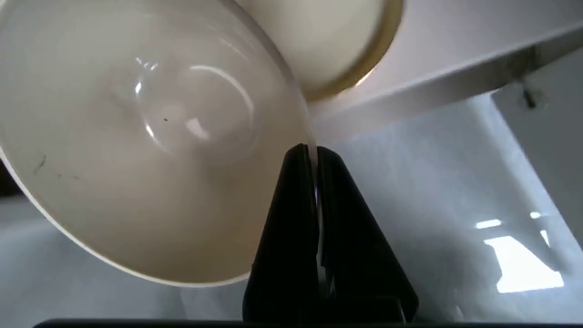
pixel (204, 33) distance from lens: 15.9cm
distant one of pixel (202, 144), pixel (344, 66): Pixel (344, 66)
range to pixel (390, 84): 26.2cm
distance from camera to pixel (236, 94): 17.9cm
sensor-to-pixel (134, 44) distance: 16.9cm
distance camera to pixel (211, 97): 18.4cm
